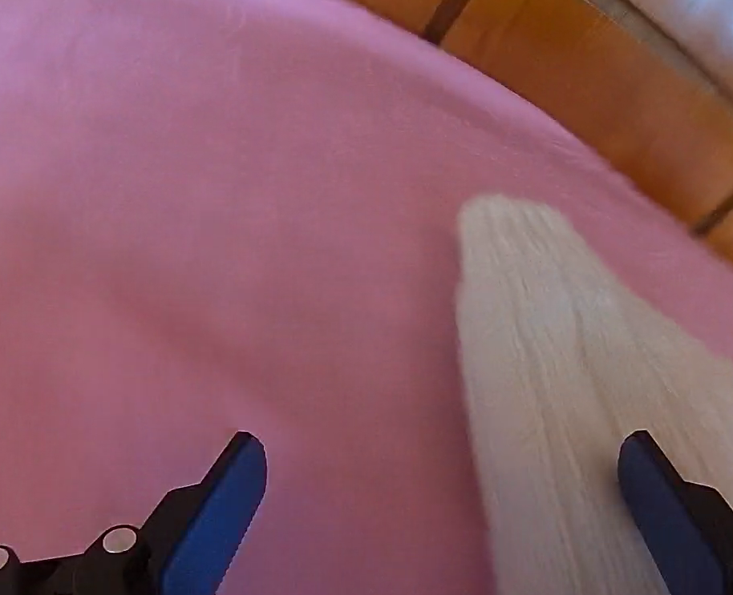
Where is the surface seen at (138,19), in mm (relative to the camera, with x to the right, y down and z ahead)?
(-101, -116, 172)

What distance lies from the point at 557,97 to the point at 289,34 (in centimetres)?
28.4

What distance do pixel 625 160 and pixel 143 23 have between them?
44.2 cm

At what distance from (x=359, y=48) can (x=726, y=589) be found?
0.266 metres

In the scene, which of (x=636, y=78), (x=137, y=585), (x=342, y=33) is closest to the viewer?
(x=137, y=585)

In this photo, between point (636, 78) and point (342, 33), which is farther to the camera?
point (636, 78)

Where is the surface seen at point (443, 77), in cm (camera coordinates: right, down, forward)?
(4.1, -12.8, 26.8)

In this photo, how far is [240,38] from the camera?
0.197 meters

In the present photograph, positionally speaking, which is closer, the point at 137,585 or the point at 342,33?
the point at 137,585

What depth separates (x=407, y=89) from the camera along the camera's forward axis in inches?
9.42

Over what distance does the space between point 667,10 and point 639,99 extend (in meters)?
0.094

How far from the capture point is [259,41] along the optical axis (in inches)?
7.97

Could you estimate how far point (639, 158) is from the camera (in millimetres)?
434

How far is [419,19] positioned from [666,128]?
259 millimetres

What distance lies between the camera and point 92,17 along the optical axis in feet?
0.524

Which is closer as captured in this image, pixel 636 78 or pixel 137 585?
pixel 137 585

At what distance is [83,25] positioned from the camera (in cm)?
15.5

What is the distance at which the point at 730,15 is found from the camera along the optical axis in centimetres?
30.7

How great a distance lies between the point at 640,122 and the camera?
0.405 m

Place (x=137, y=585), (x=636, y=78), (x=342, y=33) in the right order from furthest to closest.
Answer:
(x=636, y=78) > (x=342, y=33) > (x=137, y=585)

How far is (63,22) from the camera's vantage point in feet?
0.492

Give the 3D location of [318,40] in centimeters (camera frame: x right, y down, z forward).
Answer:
(-2.8, -12.7, 22.6)

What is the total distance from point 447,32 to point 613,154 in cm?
20.4
